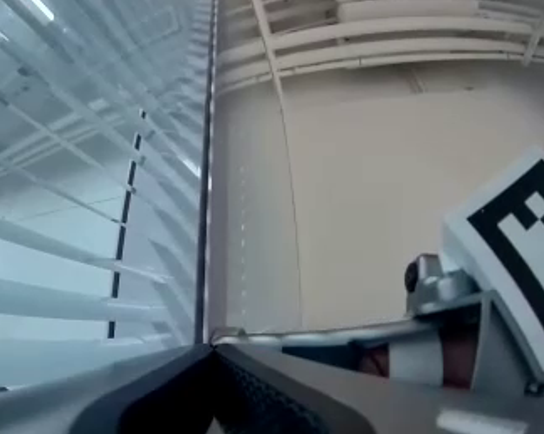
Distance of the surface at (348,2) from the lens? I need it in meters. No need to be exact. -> 1.4 m
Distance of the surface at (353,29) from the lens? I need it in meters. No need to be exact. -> 1.5 m
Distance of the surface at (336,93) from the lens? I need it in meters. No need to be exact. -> 2.0 m
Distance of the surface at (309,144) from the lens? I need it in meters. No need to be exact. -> 1.9 m
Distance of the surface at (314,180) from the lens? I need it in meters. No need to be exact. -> 1.8 m
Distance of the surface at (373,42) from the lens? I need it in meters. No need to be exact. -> 1.6 m
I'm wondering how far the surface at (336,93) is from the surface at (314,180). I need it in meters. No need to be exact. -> 0.9 m
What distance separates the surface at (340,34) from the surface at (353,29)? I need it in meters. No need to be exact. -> 0.1 m
